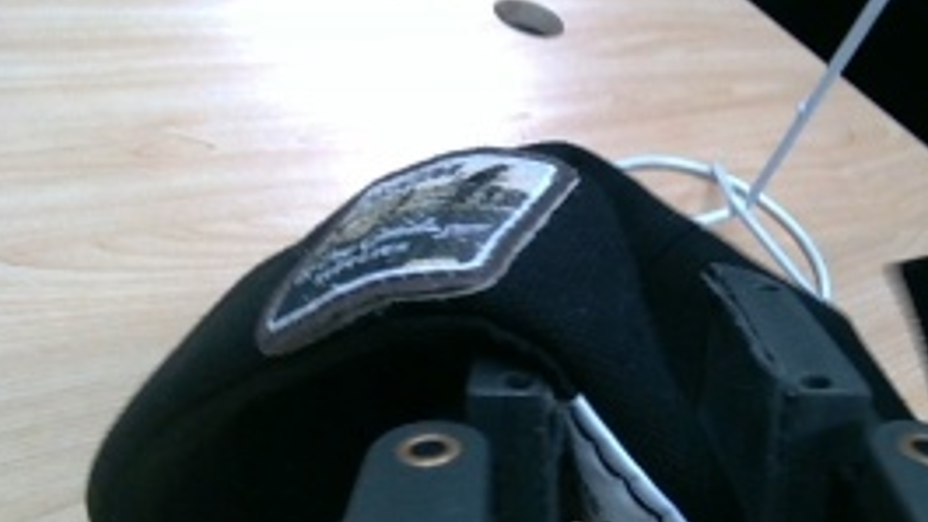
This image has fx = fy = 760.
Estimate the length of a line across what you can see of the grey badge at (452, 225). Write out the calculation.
Actual span ≈ 4.6 cm
Edge pixels: (277, 282), (574, 187)
Span in pixels = √((574 - 277)² + (282 - 187)²) = 312 px
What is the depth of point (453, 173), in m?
0.125
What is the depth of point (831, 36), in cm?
116.2
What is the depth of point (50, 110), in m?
0.314
